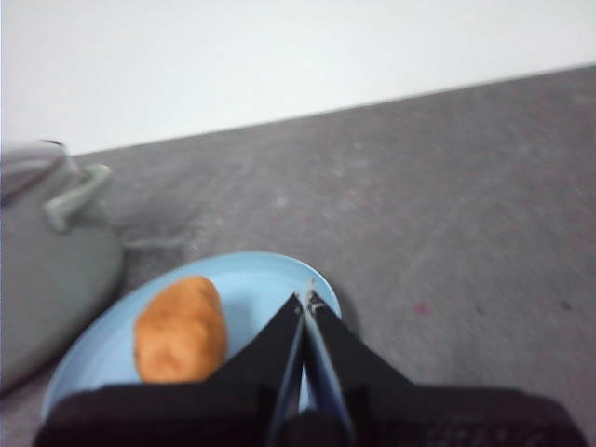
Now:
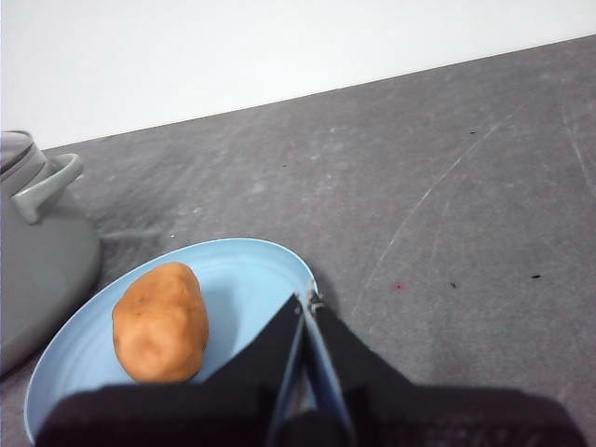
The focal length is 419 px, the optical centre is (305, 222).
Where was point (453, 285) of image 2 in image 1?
[478, 310]
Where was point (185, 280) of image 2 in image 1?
[207, 295]
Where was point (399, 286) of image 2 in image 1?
[422, 309]
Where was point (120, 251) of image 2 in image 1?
[143, 260]
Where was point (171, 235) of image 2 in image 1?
[194, 246]
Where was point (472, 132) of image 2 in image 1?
[502, 154]
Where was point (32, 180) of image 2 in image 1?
[61, 187]
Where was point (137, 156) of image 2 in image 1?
[163, 166]
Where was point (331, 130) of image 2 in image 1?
[356, 146]
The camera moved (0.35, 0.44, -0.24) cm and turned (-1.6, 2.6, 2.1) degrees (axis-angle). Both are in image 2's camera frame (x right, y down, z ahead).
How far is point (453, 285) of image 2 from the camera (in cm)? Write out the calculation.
In image 1: (478, 310)
Lens distortion: small
With the camera's turn undone = (478, 310) rotated by (1.6, -2.6, -2.1) degrees = (458, 291)
Parallax in y = 291 - 285 = 6 px, too small to triangulate
Depth by eye ≈ 29.5 cm
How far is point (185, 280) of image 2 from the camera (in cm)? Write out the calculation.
In image 1: (207, 295)
Lens distortion: small
With the camera's turn undone = (207, 295) rotated by (1.6, -2.6, -2.1) degrees = (190, 288)
Parallax in y = 288 - 280 = 8 px, too small to triangulate
Depth by eye ≈ 29.0 cm
